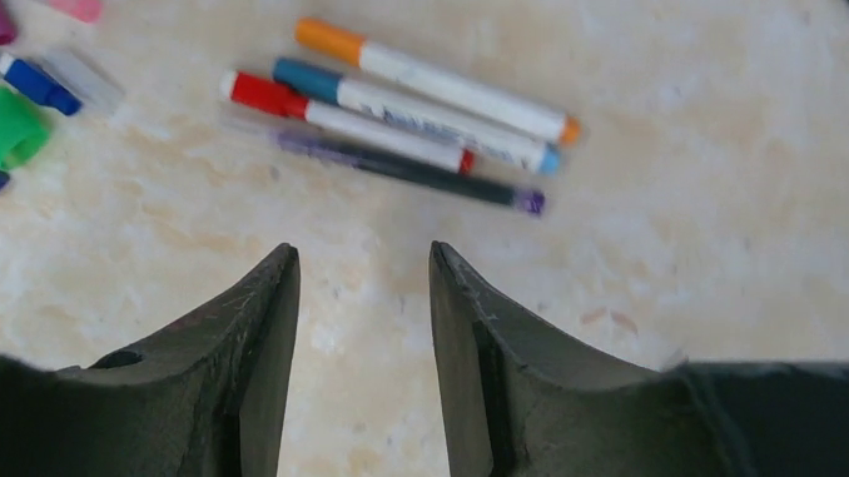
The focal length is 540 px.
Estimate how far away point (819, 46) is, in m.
0.21
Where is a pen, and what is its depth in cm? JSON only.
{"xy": [341, 44], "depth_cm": 22.5}
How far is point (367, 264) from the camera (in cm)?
23.1
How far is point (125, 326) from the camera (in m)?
0.25
